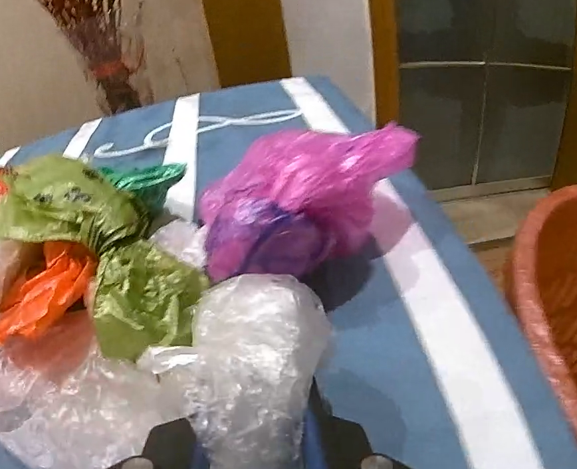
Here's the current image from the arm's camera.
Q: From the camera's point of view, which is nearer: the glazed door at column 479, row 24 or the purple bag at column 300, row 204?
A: purple bag
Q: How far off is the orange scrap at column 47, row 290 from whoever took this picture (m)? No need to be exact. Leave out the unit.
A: 0.15
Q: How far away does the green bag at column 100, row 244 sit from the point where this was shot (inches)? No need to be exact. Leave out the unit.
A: 7
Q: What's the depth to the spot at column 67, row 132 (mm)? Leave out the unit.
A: 476
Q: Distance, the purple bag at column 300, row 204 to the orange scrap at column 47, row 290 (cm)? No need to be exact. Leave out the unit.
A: 11
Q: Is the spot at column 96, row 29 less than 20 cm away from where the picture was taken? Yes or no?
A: No
